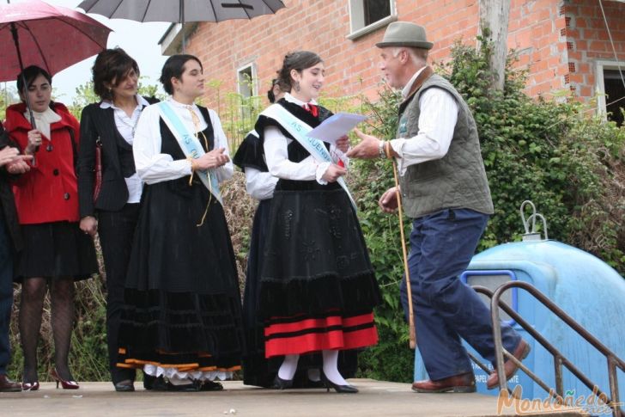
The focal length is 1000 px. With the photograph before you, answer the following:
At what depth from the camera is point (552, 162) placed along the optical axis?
355 inches

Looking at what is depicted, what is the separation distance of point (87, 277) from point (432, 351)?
7.34 ft

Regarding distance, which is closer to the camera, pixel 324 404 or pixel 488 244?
pixel 324 404

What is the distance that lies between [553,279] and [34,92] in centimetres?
330

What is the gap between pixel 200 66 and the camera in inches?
233

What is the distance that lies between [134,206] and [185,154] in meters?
0.48

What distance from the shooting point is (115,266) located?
19.4 ft

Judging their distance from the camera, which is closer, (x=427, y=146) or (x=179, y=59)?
(x=427, y=146)

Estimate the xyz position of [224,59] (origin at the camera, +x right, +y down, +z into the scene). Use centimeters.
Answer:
(-160, -270, 1817)

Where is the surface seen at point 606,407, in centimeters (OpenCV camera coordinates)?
(146, 99, 496)

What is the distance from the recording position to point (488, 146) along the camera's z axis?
8.82 m

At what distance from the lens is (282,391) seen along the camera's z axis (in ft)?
19.0

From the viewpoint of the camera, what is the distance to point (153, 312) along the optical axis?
5.62m

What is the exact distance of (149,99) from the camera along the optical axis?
6293 millimetres

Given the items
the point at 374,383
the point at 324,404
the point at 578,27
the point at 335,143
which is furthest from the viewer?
the point at 578,27

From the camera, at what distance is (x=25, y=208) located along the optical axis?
5.94 meters

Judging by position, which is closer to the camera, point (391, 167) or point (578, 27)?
point (391, 167)

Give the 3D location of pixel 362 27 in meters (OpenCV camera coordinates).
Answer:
(0.74, -2.65, 14.71)

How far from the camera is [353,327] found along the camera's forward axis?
5.63 metres

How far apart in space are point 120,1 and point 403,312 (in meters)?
3.59

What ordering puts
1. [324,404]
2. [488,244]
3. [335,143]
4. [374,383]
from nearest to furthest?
1. [324,404]
2. [335,143]
3. [374,383]
4. [488,244]

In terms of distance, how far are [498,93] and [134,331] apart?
4703 mm

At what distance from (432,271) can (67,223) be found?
91.3 inches
